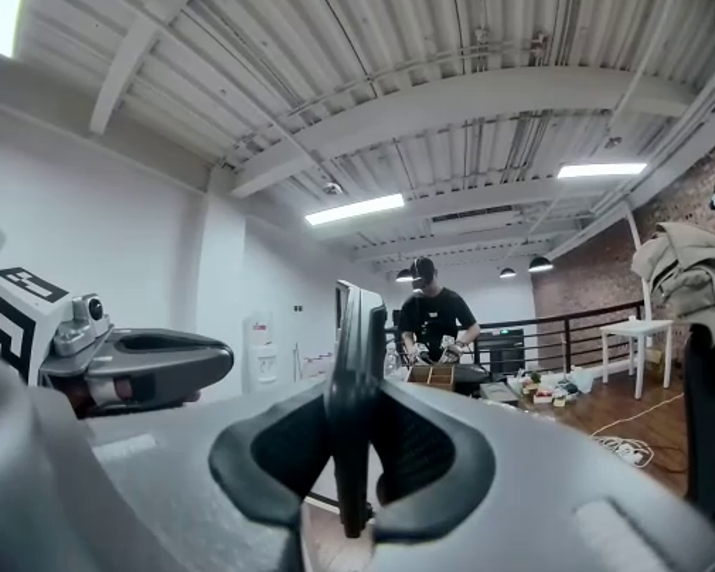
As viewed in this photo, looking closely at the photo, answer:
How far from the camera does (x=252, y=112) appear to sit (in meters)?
1.447

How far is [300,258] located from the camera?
364.7cm

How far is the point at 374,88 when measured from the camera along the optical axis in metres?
1.330

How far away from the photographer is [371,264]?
6052mm

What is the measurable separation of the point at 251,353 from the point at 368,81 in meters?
2.973

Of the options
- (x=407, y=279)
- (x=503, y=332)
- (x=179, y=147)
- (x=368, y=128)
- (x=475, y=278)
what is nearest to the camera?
(x=368, y=128)

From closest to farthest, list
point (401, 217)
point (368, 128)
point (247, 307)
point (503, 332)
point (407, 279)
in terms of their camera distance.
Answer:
point (368, 128) < point (247, 307) < point (401, 217) < point (407, 279) < point (503, 332)

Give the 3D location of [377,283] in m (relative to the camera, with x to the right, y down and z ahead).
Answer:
(0.590, -0.062, 6.281)

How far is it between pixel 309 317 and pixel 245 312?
129.1 centimetres

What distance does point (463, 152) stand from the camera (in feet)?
6.724

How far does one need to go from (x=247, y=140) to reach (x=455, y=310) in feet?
7.993

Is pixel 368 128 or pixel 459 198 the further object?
pixel 459 198

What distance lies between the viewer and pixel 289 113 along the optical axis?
150.2cm

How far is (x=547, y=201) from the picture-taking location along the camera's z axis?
278.2 cm

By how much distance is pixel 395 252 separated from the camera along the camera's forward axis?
4.970 m

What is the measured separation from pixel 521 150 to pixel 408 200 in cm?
172.9

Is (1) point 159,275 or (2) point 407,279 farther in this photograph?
(2) point 407,279

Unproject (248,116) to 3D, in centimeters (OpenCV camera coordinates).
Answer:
(-99.2, -152.8, 148.0)

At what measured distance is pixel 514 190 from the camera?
8.217 ft

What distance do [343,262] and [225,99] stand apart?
3.854 m

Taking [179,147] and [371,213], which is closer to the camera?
[179,147]

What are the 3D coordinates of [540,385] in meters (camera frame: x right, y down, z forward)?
(2.278, 1.273, 2.062)

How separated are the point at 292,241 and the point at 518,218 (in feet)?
13.174
